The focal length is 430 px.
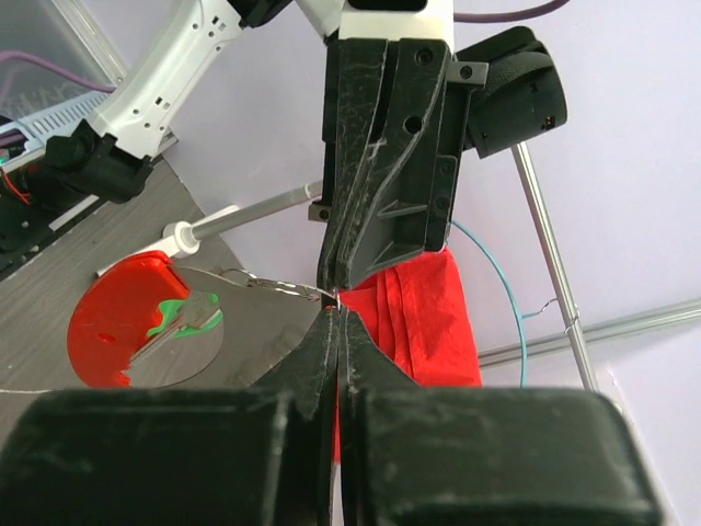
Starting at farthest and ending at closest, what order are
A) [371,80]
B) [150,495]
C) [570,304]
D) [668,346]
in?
[668,346]
[570,304]
[371,80]
[150,495]

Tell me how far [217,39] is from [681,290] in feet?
3.02

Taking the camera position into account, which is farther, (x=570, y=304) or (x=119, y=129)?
(x=570, y=304)

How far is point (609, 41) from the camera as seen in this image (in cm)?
62.2

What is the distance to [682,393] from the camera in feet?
2.48

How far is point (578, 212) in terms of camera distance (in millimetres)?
769

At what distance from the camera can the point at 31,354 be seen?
0.46 meters

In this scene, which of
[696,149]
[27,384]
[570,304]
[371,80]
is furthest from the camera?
[696,149]

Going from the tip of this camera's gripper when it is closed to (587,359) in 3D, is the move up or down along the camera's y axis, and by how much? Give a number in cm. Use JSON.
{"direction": "down", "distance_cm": 11.9}

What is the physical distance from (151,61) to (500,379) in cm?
87.6

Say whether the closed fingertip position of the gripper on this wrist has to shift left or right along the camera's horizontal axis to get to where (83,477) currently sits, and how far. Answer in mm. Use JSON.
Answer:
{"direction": "left", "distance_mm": 17}

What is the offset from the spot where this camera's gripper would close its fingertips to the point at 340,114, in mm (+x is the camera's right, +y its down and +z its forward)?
(0, -87, 44)

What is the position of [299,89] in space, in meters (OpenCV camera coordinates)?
(-0.075, -0.297, 0.715)

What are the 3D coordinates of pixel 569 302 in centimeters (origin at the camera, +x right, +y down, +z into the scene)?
(31.6, 4.9, 60.2)

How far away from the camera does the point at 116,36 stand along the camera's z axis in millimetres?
692

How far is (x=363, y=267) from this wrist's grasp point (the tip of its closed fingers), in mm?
33

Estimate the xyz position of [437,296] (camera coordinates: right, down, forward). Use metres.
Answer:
(0.146, 0.045, 0.678)

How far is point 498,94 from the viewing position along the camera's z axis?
0.828ft

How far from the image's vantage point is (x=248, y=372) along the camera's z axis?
0.508ft

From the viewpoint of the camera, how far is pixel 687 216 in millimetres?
745

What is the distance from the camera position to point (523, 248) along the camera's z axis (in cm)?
82.6

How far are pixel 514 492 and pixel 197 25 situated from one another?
0.51m

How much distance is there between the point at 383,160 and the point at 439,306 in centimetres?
52.1

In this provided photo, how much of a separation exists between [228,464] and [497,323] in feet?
3.21

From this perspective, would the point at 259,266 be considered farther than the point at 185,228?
Yes

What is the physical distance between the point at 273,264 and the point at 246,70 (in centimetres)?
38.9

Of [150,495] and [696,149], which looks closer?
[150,495]
